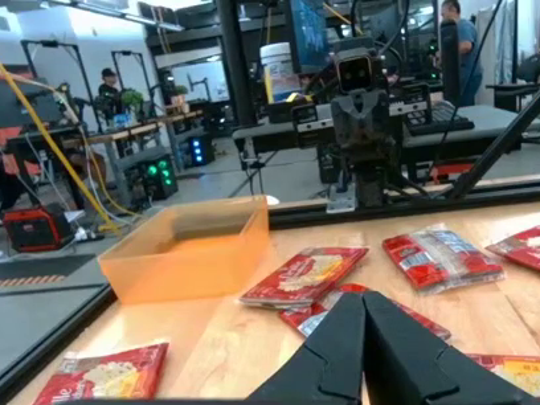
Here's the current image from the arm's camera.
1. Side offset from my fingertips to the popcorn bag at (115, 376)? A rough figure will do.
Left 21 centimeters
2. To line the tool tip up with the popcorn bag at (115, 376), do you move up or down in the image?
Down
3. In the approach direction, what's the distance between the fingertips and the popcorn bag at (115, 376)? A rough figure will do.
24 centimeters
